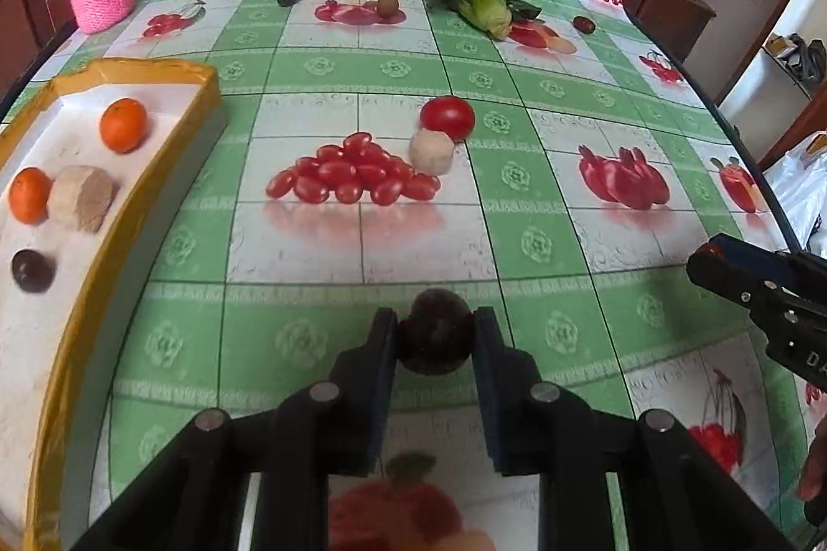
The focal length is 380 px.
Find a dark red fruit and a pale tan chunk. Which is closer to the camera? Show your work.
Dark red fruit: pixel (583, 23), depth ≈ 40.0 cm
Pale tan chunk: pixel (432, 153), depth ≈ 20.8 cm
Depths: 20.8 < 40.0
Answer: pale tan chunk
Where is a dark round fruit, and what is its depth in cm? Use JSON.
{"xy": [437, 330], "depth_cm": 10.8}
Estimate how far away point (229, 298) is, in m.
0.157
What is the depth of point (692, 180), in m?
0.284
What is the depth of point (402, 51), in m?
0.294
